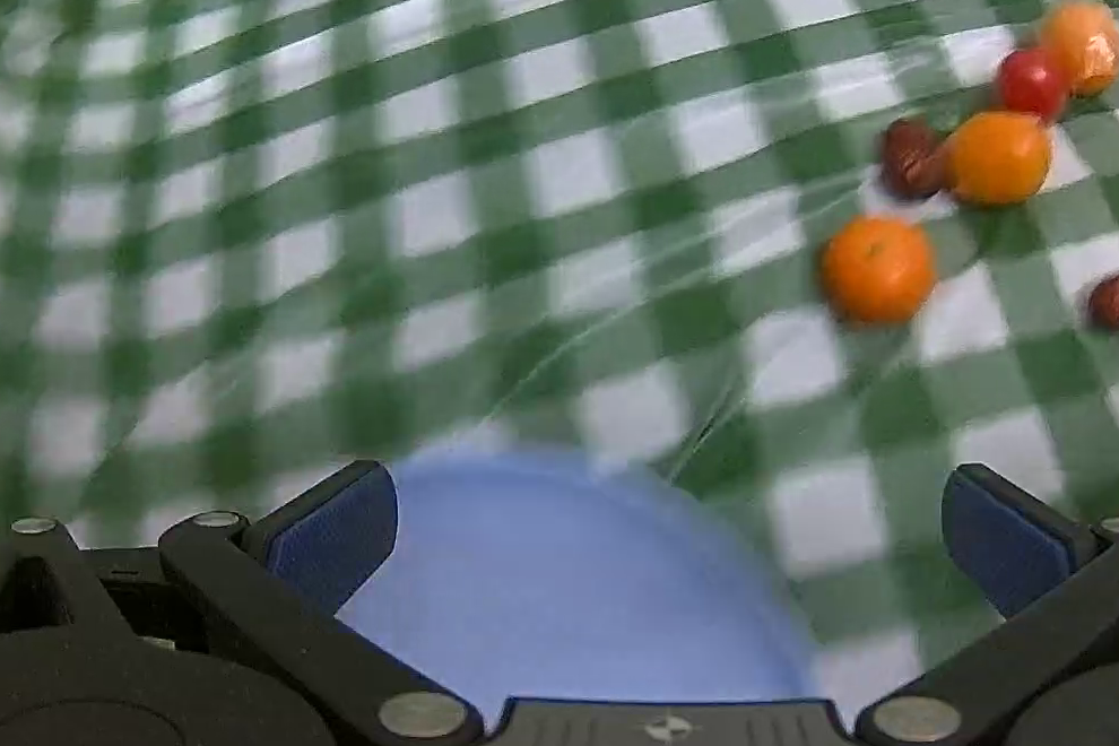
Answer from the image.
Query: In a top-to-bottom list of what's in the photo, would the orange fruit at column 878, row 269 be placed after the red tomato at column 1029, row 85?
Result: yes
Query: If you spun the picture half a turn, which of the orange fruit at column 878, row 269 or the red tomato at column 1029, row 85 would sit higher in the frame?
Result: the orange fruit
